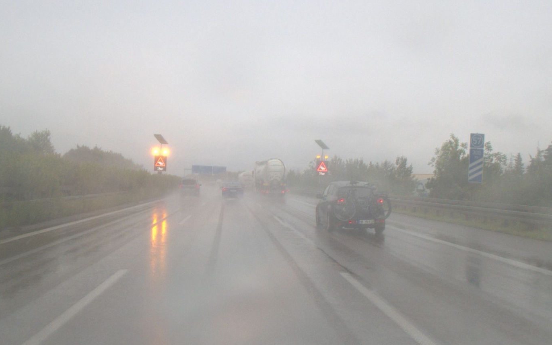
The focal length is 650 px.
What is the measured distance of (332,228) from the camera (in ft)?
63.2

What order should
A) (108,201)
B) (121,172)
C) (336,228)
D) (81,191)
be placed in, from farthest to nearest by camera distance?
(121,172) > (108,201) > (81,191) > (336,228)

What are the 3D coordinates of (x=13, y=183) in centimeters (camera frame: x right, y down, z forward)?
(-837, 33, 2037)

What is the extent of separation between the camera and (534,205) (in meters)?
30.7

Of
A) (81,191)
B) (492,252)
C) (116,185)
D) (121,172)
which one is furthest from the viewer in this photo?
(121,172)

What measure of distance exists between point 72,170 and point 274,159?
37.1 meters

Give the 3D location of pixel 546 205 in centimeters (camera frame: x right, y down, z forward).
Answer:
(1201, 141, 2944)

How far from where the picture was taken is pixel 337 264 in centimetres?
1881

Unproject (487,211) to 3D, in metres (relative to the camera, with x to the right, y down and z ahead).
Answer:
(9.70, 1.74, 30.32)

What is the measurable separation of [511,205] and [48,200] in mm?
20146

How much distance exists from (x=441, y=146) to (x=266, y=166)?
34430 millimetres

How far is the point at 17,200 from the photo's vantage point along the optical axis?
65.4ft

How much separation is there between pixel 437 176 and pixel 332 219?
43.1 ft

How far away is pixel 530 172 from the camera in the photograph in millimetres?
29867

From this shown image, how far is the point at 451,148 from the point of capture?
30.7 m

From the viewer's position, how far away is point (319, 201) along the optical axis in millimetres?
18923

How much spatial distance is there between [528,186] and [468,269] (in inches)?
203

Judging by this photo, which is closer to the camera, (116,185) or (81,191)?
(81,191)

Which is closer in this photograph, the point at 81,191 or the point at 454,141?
the point at 81,191

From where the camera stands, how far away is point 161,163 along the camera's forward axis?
7605 cm

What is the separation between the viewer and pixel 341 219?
63.0 feet

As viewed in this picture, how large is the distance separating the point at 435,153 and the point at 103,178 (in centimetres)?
1603

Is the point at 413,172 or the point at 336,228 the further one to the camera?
the point at 413,172
